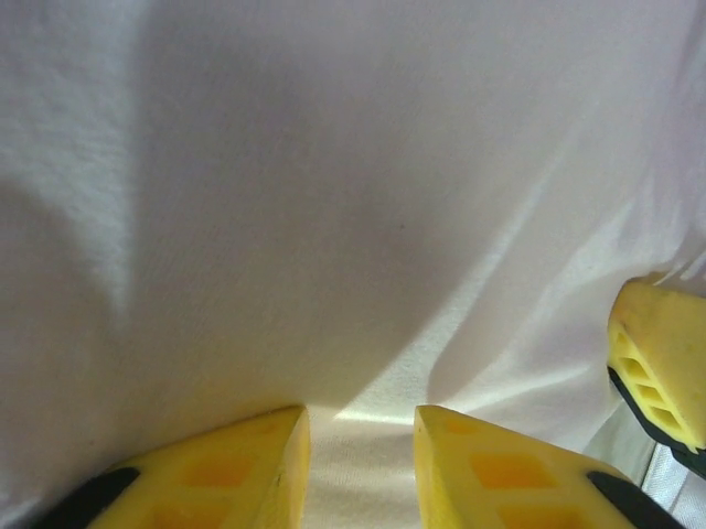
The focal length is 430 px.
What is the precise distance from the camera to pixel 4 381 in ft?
0.203

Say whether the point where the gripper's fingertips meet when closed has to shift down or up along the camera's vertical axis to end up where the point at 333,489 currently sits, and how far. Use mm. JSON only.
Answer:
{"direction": "down", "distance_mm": 24}

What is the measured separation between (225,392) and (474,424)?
47 mm

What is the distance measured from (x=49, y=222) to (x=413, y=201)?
65mm

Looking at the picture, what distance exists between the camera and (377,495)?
0.110m

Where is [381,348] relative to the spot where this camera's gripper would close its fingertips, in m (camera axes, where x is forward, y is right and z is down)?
(0.003, 0.005, -0.011)

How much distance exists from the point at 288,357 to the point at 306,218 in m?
0.028

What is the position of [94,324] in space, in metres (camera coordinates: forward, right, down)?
(0.067, -0.040, 0.009)

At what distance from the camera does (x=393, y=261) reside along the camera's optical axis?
3.72 inches

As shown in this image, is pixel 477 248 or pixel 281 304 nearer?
pixel 281 304

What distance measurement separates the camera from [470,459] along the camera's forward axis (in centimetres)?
6.8

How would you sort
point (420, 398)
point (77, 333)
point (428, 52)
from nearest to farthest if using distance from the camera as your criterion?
point (77, 333)
point (428, 52)
point (420, 398)

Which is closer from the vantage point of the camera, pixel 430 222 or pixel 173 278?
pixel 173 278

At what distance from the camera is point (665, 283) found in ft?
0.546

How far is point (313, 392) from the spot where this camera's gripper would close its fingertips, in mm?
10

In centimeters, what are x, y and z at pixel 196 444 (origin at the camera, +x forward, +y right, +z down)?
(7.3, -2.6, 3.0)

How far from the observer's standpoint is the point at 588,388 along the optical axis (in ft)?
0.511

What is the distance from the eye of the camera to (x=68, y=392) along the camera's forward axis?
6.8 cm

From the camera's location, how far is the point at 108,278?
0.066m

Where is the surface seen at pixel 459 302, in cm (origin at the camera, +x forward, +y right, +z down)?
(10.6, 2.6, 0.9)

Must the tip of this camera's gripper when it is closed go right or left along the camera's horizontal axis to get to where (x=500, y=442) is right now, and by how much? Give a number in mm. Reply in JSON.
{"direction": "right", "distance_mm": 24}

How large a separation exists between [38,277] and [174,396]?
0.031 m

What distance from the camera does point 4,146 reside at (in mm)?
54

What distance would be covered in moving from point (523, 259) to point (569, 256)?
2.2 cm

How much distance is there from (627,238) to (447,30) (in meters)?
0.096

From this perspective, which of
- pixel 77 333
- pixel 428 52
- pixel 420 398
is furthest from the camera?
pixel 420 398

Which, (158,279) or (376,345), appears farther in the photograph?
(376,345)
